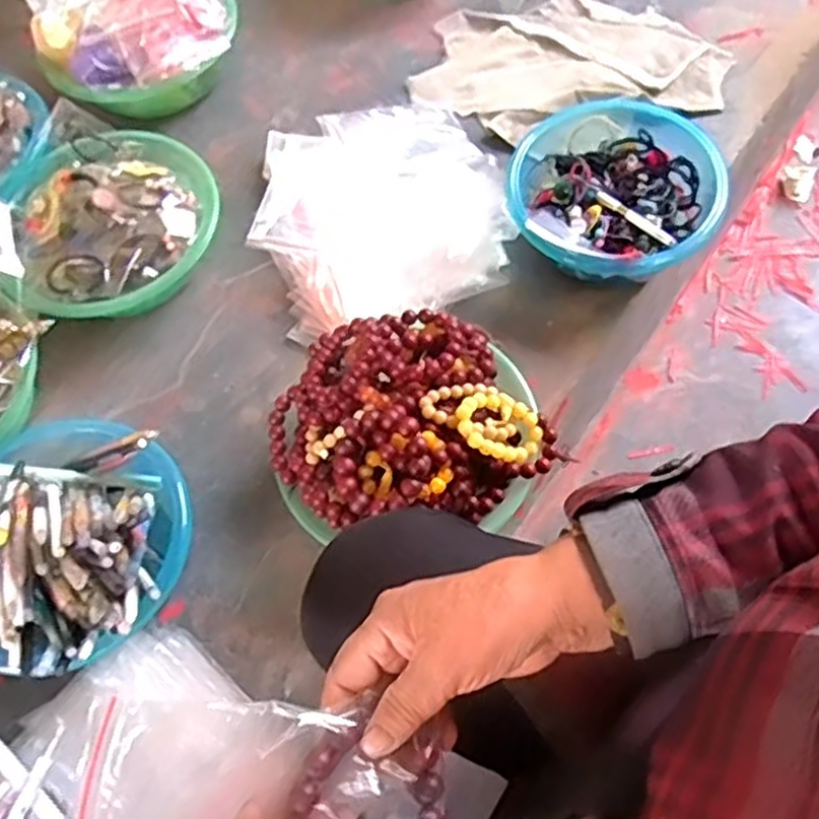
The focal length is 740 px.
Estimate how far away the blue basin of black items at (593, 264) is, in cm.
79.0
